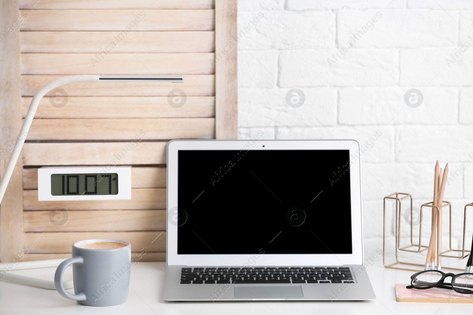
A string stretched from the gray coffee mug at (98, 274) to the gold wire letter holder at (417, 243) would measure 58cm.
The wooden pencil at (432, 214) appears at a camera distance of 86cm.
The laptop keyboard has a depth from the camera of 81cm.
In the comparison between the laptop and the gray coffee mug, the closer to the camera is the gray coffee mug.
The depth of the laptop screen at (264, 202) is 88cm.
From the lens, the gold wire letter holder is about 95cm away.
In camera coordinates, the surface at (262, 165) has a depth of 88cm.
